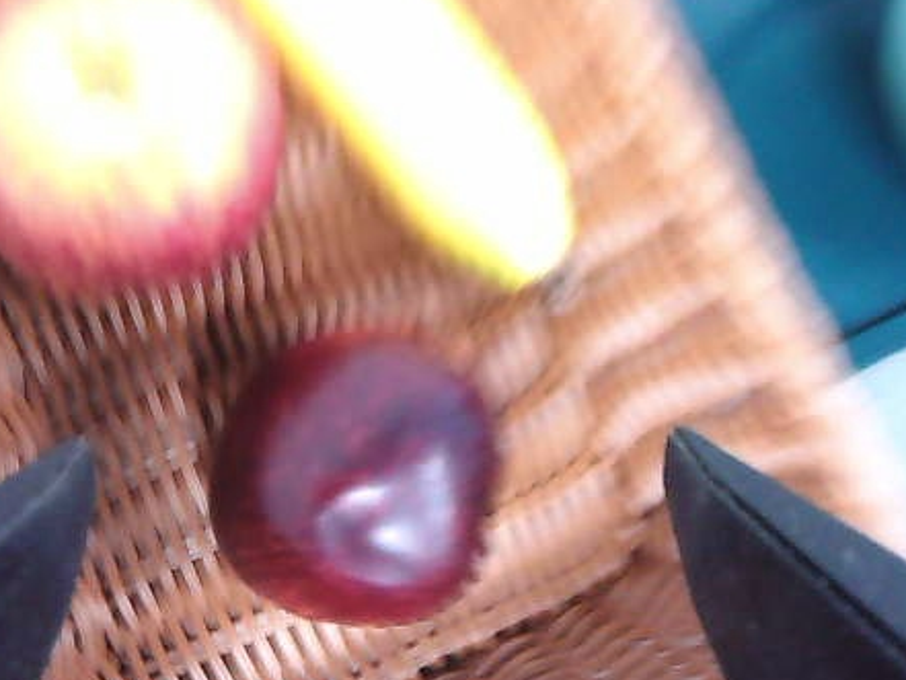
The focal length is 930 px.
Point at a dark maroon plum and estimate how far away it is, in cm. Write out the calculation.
Position in the image: (356, 455)
Opposite edges: (332, 618), (372, 338)
Apparent size = sqrt((372 - 332)^2 + (618 - 338)^2) = 283 px
Real size: about 5.5 cm
Distance = focal length * real size / apparent size = 930 * 5.5 / 283 = 18.1 cm
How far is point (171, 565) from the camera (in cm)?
22.5
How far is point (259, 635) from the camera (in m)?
0.22
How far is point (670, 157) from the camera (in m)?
0.21
